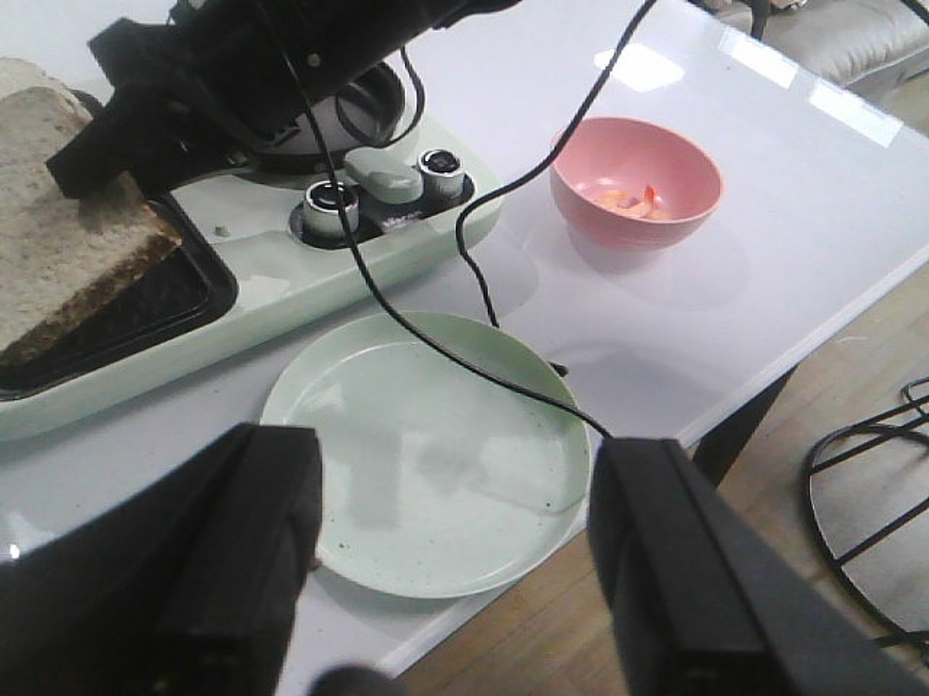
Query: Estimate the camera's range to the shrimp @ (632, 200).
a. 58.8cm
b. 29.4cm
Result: a
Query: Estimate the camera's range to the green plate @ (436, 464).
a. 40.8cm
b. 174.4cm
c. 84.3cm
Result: a
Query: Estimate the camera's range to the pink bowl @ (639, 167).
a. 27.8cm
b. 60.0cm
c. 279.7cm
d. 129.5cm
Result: b
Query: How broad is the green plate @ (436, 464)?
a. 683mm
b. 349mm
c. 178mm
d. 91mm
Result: c
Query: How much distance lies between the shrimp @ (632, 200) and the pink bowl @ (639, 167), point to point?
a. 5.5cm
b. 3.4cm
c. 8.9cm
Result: b
